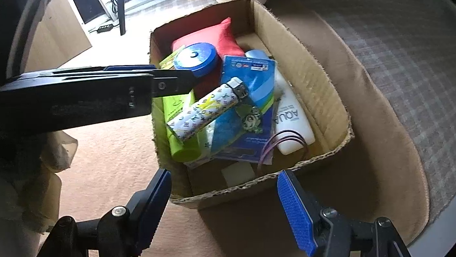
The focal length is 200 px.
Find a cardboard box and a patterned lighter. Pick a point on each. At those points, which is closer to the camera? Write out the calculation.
Cardboard box: at (316, 87), depth ≈ 19.3 cm
Patterned lighter: at (207, 112), depth ≈ 16.9 cm
Depths: 16.9 < 19.3
Closer: patterned lighter
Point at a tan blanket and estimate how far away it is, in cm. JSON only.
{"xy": [255, 235], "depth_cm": 17.1}
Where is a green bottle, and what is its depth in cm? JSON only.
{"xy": [183, 150], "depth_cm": 16.5}
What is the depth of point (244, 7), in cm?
28.0
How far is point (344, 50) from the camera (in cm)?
26.4
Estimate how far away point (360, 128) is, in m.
0.200
